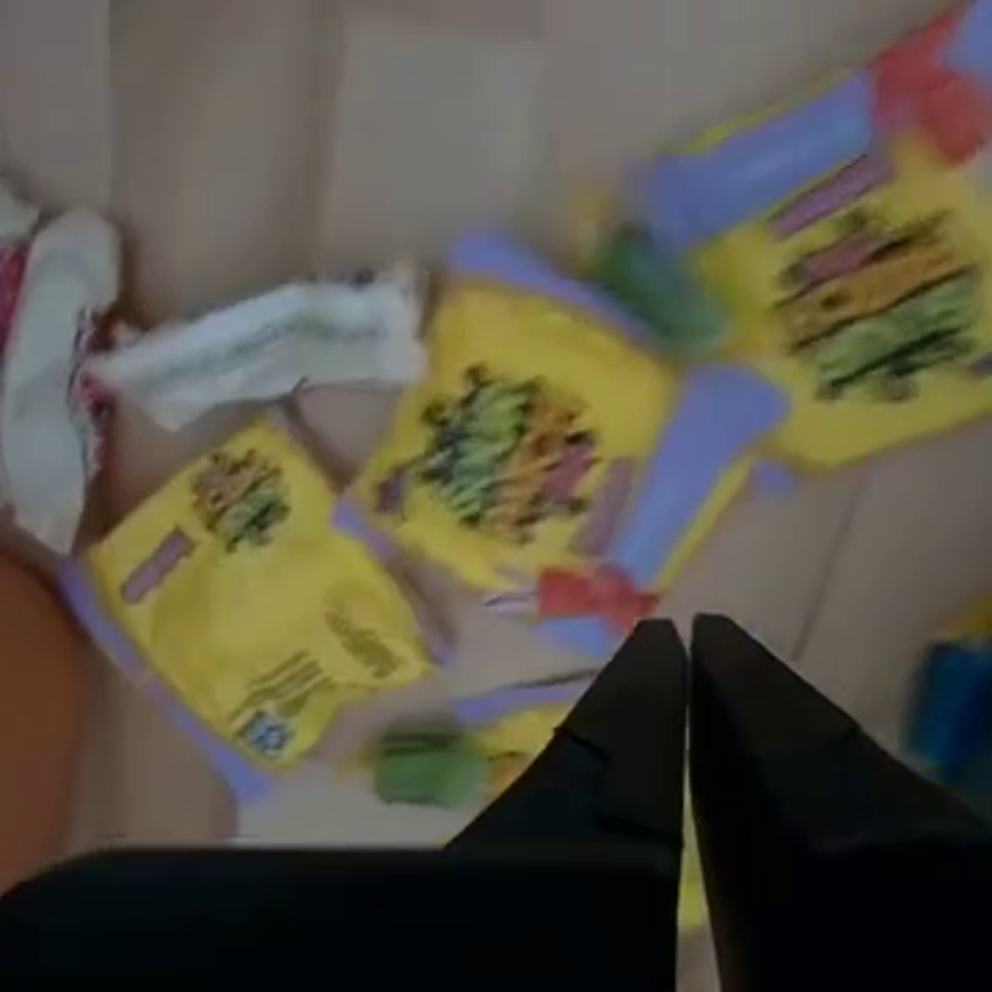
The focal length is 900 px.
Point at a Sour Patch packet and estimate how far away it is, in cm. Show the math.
Position in the image: (232, 593)
Edges: (157, 494), (335, 711)
Size in pixels = sqrt((335 - 157)^2 + (711 - 494)^2) = 281 px
Real size ≈ 6.9 cm
Depth = focal length * real size / size in pixels = 900 * 6.9 / 281 = 22.1 cm
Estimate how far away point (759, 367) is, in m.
0.195
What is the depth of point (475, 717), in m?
0.237
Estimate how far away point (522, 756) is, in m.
0.236
